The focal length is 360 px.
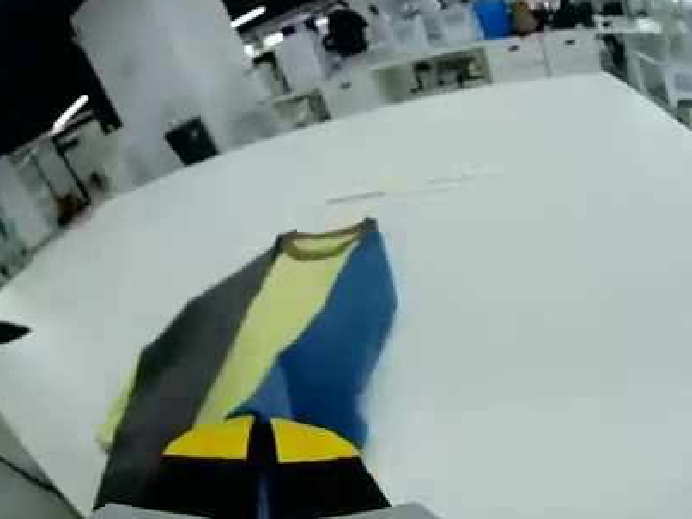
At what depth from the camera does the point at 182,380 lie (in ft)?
1.072

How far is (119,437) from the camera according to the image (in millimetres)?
279

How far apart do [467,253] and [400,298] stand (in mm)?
94

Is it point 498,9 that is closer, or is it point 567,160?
point 567,160

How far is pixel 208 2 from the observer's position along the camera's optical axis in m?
2.753

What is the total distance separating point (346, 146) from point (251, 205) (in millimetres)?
282

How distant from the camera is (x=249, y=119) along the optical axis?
123.35 inches

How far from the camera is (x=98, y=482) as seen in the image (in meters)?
0.251

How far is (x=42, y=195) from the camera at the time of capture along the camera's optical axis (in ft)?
17.947

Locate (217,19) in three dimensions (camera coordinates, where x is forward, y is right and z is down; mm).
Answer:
(2849, -1120, -2368)

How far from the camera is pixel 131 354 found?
427 millimetres

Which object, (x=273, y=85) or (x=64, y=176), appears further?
(x=64, y=176)

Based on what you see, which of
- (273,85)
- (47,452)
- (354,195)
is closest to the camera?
(47,452)

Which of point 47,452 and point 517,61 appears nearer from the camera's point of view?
point 47,452

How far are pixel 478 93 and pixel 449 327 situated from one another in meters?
0.839

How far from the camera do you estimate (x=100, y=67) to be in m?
2.602

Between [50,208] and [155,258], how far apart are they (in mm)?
7545

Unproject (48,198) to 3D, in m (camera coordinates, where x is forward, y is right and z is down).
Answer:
(5.617, -6.021, -1.320)

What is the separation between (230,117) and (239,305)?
296.4 centimetres

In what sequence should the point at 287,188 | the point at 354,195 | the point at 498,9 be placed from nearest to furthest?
the point at 354,195 → the point at 287,188 → the point at 498,9

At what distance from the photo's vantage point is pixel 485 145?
0.606 meters

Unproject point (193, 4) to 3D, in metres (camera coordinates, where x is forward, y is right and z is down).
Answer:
(2.584, -1.274, -2.421)

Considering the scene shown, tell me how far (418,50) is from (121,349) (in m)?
2.364
